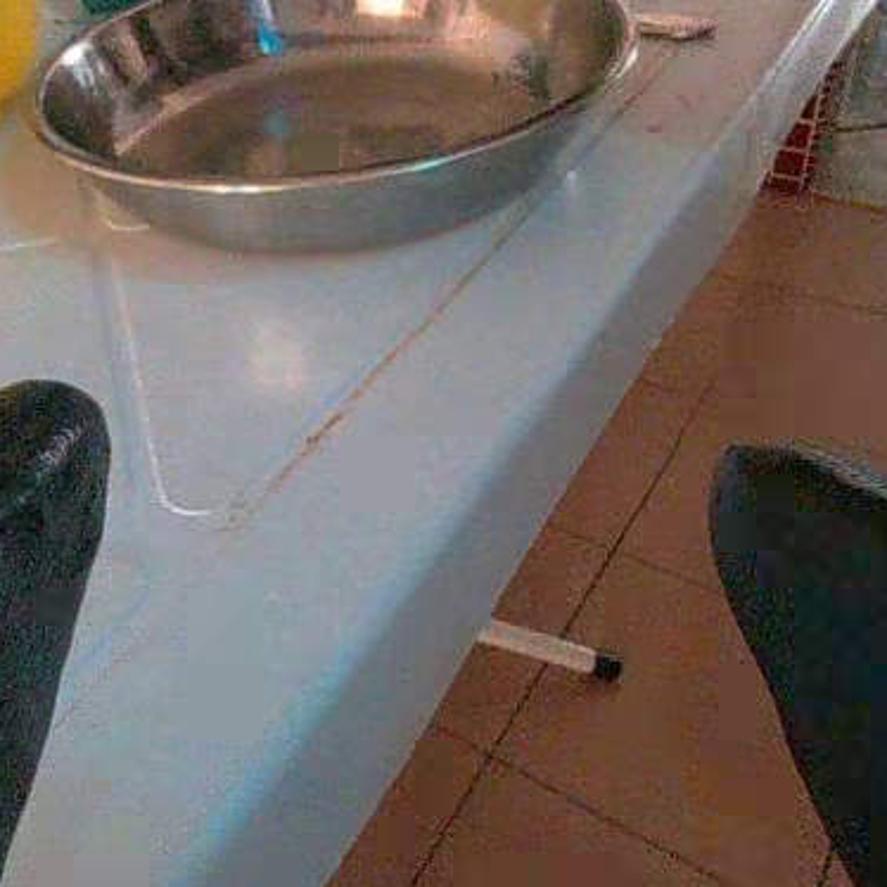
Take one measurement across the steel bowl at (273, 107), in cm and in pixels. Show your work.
Physical size ≈ 14.9 cm
Opposite edges: (36, 126), (608, 82)
Apparent size = sqrt((608 - 36)^2 + (126 - 82)^2) = 574 px
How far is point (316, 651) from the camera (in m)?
0.144
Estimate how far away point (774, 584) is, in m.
0.090
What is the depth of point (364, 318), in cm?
21.2
